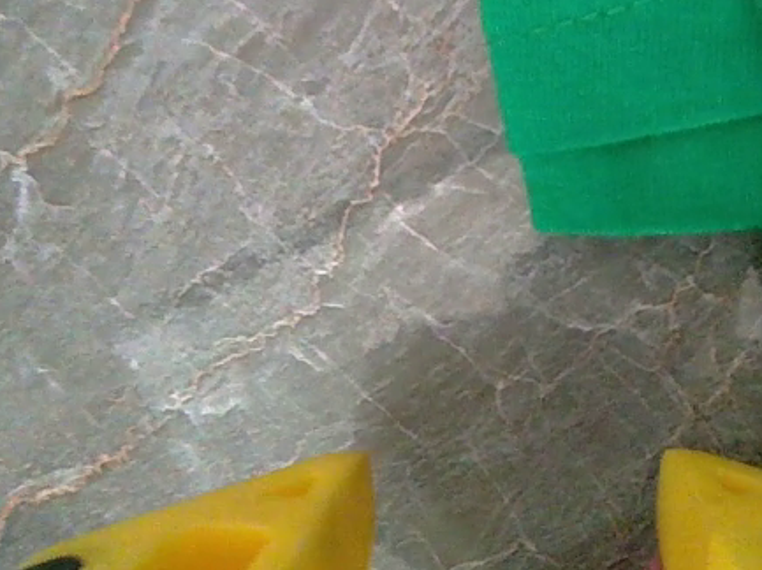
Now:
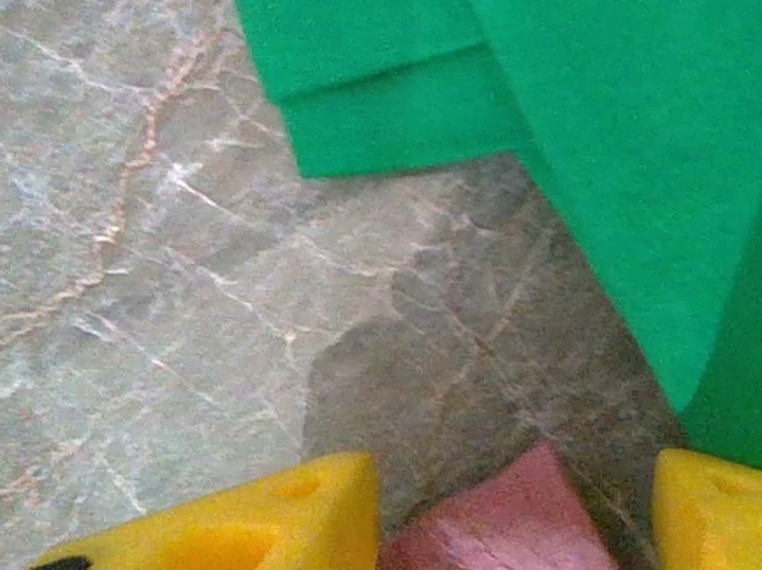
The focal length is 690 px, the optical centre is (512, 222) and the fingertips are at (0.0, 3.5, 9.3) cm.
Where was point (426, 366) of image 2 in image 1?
[638, 426]
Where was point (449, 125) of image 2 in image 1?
[712, 195]
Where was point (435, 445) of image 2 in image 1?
[640, 506]
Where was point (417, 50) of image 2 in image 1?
[692, 117]
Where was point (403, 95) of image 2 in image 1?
[666, 160]
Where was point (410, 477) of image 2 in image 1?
[611, 535]
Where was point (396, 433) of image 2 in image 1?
[601, 489]
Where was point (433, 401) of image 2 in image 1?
[642, 462]
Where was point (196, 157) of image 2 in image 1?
[418, 199]
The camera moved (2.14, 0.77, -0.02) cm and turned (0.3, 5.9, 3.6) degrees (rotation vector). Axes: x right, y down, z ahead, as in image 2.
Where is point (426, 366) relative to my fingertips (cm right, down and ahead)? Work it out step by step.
Match in image 1: (638, 426)
Lens distortion: small
Without the rotation = (638, 426) rotated by (-0.3, -5.9, -3.6) degrees = (578, 421)
Shift in x = 578 - 426 = 152 px
Pixels from centre = 578 - 512 = 66 px
Depth = (focal length * move right - pixels from centre * move ahead) / shift = (690 * 2.14 - 66 * (-0.02)) / 152 = (1476.6 - (-1.32)) / 152 = 1477.92 / 152 = 9.7 cm
Right of the camera = (x - centre x) * depth / focal length = (426 - 512) * 9.7 / 690 = -1.2 cm
Down from the camera = (y - centre y) * depth / focal length = (366 - 222) * 9.7 / 690 = 2.0 cm
From the fingertips = (right, down, depth) - fingertips = (-1.2, 2.0, 9.7) - (0.0, 3.5, 9.3) = (-1.2, -1.5, 0.4) cm
Would closing now pinch that exact spot? maybe
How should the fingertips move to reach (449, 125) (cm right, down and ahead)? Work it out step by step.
Match in image 1: (712, 195)
Lens distortion: small
Without the rotation = (712, 195) rotated by (-0.3, -5.9, -3.6) degrees = (635, 189)
Shift in x = 635 - 449 = 186 px
Pixels from centre = 635 - 512 = 123 px
Depth = (focal length * move right - pixels from centre * move ahead) / shift = (690 * 2.14 - 123 * (-0.02)) / 186 = (1476.6 - (-2.46)) / 186 = 1479.06 / 186 = 8.0 cm
Right of the camera = (x - centre x) * depth / focal length = (449 - 512) * 8.0 / 690 = -0.7 cm
Down from the camera = (y - centre y) * depth / focal length = (125 - 222) * 8.0 / 690 = -1.1 cm
From the fingertips = (right, down, depth) - fingertips = (-0.7, -1.1, 8.0) - (0.0, 3.5, 9.3) = (-0.7, -4.6, -1.3) cm
Would closing now pinch that exact spot? no
